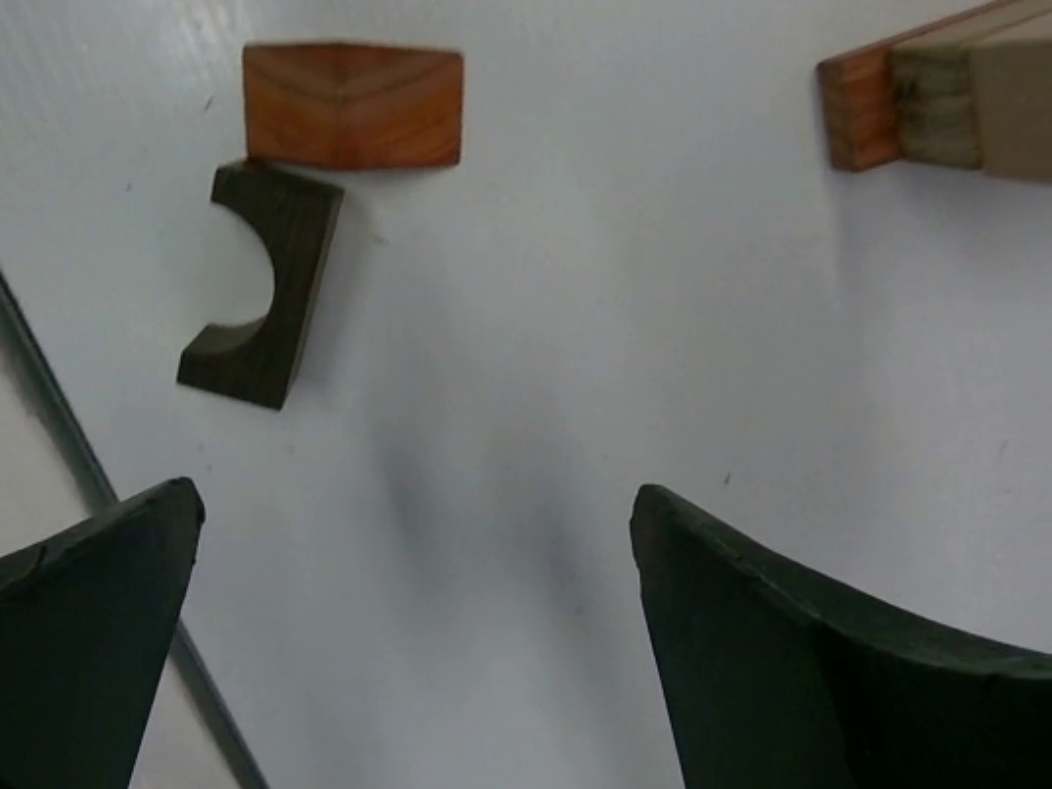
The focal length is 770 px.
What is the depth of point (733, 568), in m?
0.098
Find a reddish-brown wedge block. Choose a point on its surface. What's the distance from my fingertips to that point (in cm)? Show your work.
Where the fingertips would meet: pixel (411, 499), depth ≈ 14.9 cm
Reddish-brown wedge block: pixel (334, 105), depth ≈ 18.5 cm
Forward = object depth - fingertip depth = 18.5 - 14.9 = 3.6 cm
Right of the fingertips ≈ -2.0 cm
Down from the fingertips ≈ -9.0 cm
Distance = √(forward² + right² + down²) = √(3.6² + (-2.0)² + (-9.0)²) = 9.9 cm
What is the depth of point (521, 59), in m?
0.207
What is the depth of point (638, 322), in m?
0.234
